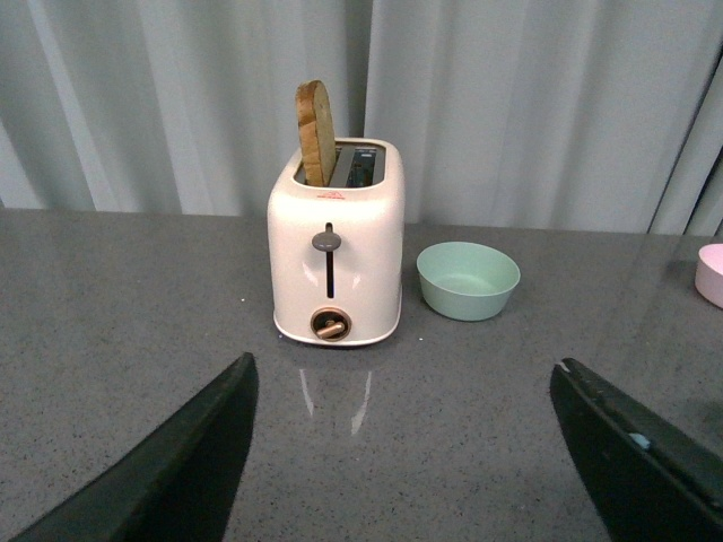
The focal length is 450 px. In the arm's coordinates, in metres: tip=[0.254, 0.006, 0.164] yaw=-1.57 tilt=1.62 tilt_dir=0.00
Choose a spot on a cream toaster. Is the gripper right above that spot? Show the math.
Cream toaster: pixel (337, 259)
Spot straight below the gripper: below the picture
Error right in the picture ≈ -0.027 m
Error up in the picture ≈ 0.279 m
Picture right, in the arm's axes = (cos(yaw), sin(yaw)) = (cos(-1.57), sin(-1.57)) = (0.001, -1.000)
Picture up, in the arm's axes = (-sin(yaw), cos(yaw)) = (1.000, 0.001)
Move = error right · picture right + error up · picture up = -0.027 · (0.001, -1.000) + 0.279 · (1.000, 0.001) = (0.279, 0.027) m
Goal = tip + move = (0.254, 0.006) + (0.279, 0.027) = (0.533, 0.033) m
Length of the move = √(0.279² + 0.027²) = 0.280 m
Lined up (within 0.02 m)? 0.280 ≥ 0.02, so no
